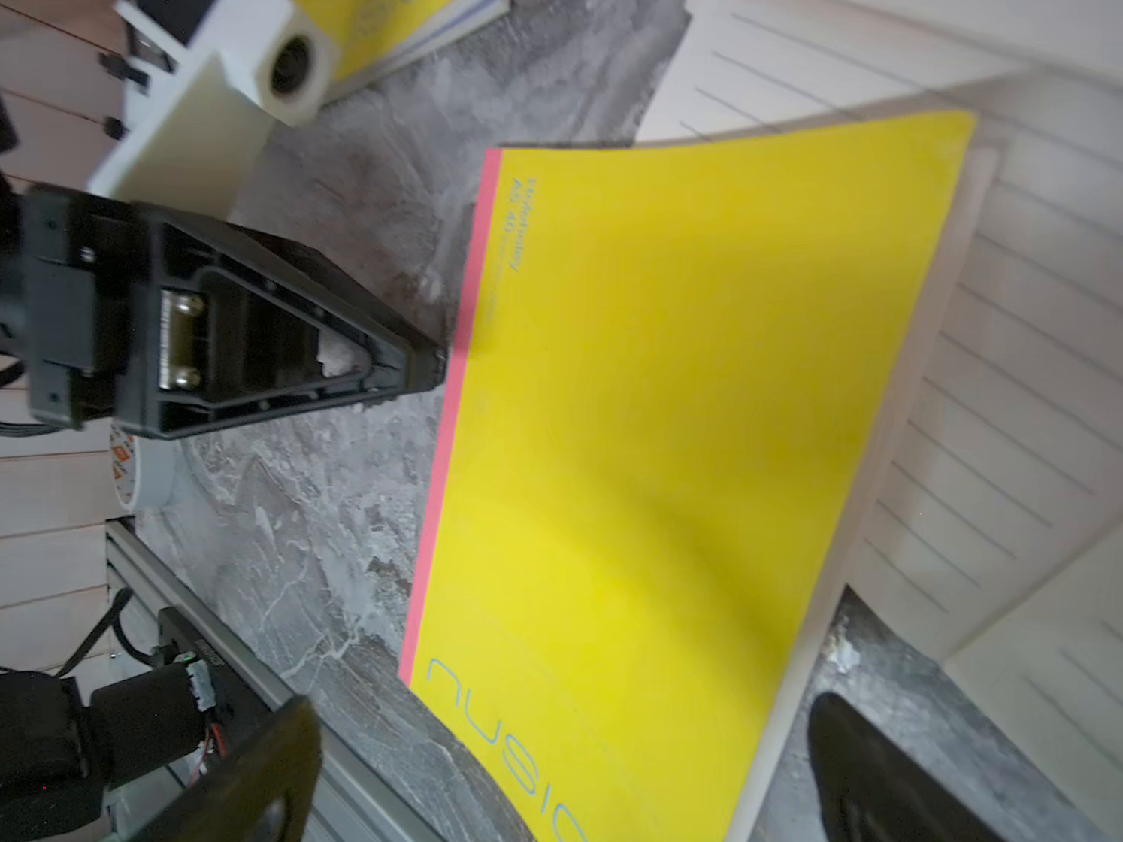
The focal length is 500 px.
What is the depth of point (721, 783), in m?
0.142
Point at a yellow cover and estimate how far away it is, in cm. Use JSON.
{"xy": [694, 289], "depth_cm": 13.7}
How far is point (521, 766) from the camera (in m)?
0.189
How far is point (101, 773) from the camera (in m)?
0.304
